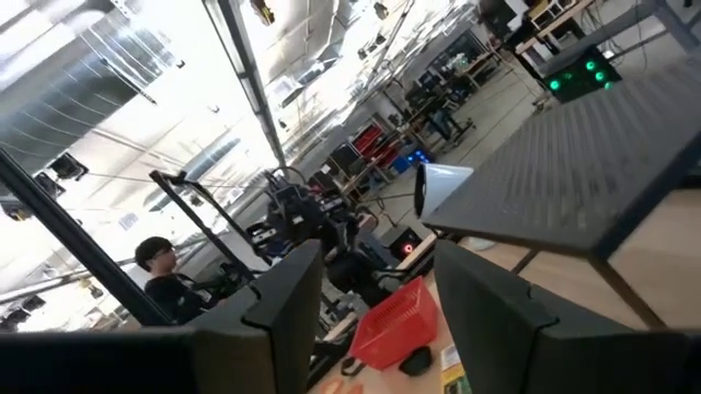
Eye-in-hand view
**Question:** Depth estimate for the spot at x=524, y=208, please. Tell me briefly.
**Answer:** 0.31 meters from the camera.

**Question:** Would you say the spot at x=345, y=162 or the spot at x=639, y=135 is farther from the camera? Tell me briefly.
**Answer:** The spot at x=345, y=162, it's more distant.

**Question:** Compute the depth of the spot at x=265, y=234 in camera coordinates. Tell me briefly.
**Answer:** Maybe 0.62 meters.

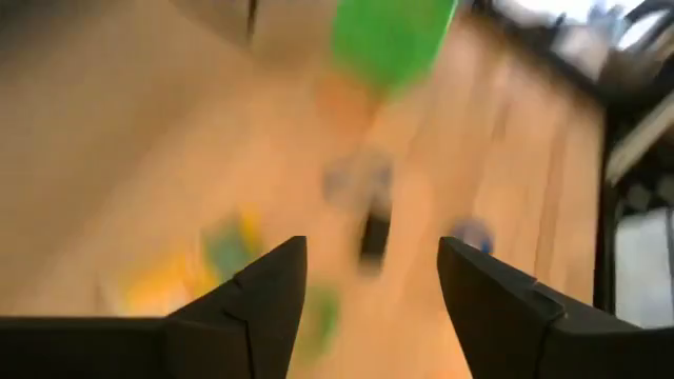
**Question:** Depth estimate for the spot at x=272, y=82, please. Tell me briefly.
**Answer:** 0.33 meters from the camera.

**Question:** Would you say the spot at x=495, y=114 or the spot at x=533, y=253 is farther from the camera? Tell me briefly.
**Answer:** The spot at x=495, y=114, it's more distant.

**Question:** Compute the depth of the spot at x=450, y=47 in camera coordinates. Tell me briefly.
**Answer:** Maybe 0.45 meters.

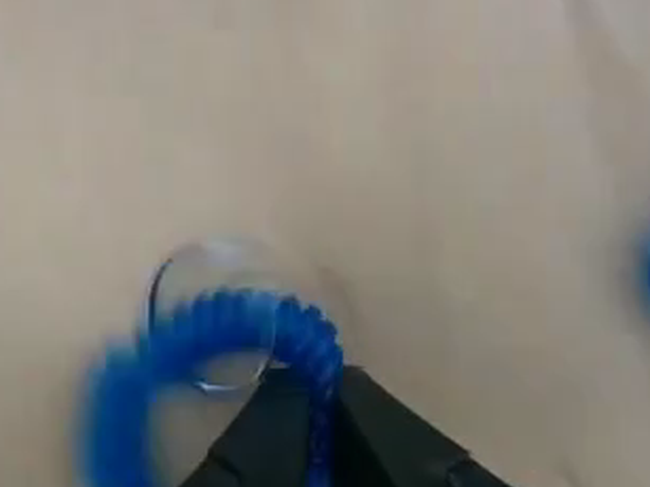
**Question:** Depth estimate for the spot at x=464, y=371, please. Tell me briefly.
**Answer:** 0.12 meters from the camera.

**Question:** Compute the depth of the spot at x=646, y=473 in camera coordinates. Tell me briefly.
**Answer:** Maybe 0.12 meters.

